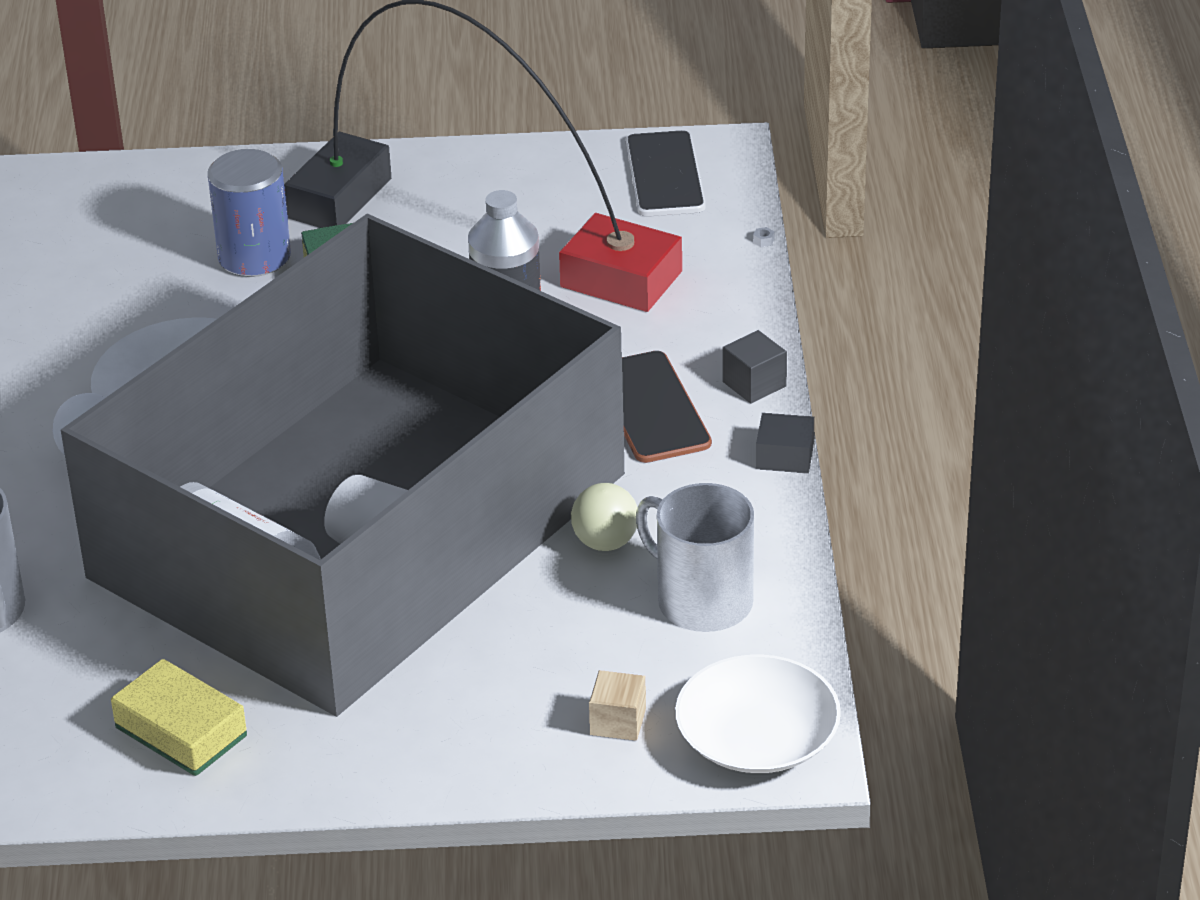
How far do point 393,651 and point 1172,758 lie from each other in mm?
662

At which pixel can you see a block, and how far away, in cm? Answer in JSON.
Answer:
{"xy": [754, 366], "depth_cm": 295.9}

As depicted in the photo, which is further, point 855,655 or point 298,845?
point 855,655

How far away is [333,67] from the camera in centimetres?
515.4

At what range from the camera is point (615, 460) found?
2.885 m

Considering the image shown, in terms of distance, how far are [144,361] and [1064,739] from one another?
970mm

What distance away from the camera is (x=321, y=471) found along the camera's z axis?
2.918 meters

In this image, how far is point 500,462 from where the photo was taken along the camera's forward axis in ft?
8.938

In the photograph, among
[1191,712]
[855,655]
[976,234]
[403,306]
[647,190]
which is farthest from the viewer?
[976,234]

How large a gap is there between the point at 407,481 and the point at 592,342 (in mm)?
224

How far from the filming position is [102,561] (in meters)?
2.780

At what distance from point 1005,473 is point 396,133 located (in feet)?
6.027

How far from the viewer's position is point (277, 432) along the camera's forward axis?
295.7 centimetres

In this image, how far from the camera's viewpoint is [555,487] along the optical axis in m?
2.816

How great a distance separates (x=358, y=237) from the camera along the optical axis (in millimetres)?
2943

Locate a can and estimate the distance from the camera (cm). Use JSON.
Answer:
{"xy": [249, 212], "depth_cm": 311.0}

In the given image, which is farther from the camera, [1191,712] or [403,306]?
[403,306]

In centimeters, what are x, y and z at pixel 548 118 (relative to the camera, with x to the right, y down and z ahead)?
(-8.2, -52.8, 502.1)

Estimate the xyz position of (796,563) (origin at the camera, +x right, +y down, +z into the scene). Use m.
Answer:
(0.175, 0.101, 2.806)
